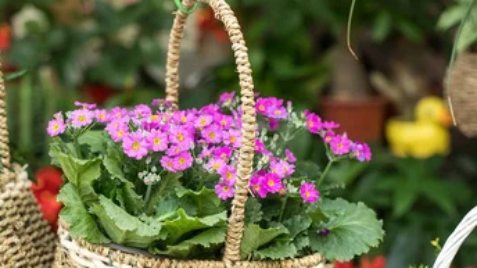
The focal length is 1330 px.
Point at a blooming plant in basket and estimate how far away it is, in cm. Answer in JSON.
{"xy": [197, 182], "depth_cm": 110.3}
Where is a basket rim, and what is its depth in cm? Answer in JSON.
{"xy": [185, 263], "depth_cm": 107.7}
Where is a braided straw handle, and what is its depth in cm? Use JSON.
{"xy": [244, 95], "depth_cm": 103.8}
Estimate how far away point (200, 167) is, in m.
1.098
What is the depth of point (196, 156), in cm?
110.9
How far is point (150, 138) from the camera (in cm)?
107.1
